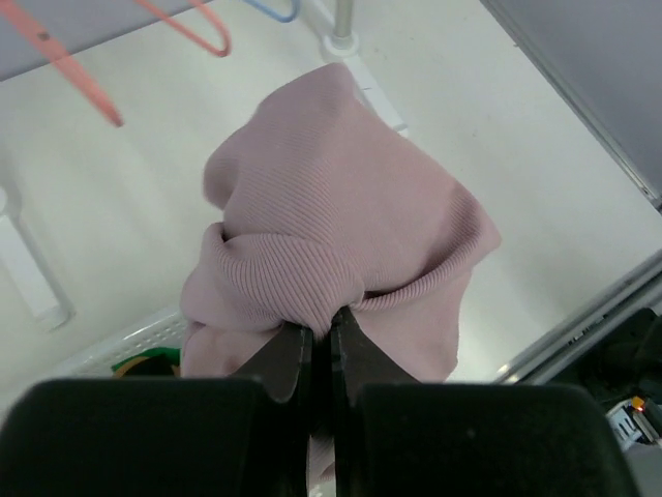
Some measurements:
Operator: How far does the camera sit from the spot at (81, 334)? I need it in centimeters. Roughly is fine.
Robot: 49 centimeters.
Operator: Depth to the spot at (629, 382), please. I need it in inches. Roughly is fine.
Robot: 19 inches.
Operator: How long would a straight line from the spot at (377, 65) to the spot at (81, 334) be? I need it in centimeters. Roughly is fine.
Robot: 57 centimeters.
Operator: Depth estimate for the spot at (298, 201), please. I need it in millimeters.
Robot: 126 millimeters.
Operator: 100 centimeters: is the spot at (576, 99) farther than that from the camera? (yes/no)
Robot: No.
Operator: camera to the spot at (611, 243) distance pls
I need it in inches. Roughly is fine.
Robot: 23 inches.
